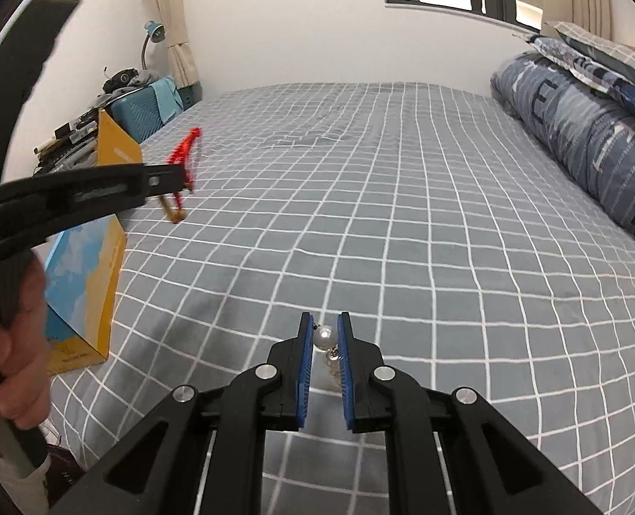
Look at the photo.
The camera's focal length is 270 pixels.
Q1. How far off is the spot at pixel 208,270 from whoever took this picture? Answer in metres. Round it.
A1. ~0.28 m

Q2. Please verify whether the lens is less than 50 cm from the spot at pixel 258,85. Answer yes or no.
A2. No

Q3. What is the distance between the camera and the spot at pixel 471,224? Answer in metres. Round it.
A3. ~0.31 m

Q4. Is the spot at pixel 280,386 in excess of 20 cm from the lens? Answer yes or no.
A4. No

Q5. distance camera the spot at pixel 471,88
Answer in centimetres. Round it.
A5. ~81 cm

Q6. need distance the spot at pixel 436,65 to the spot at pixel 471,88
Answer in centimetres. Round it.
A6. ~18 cm

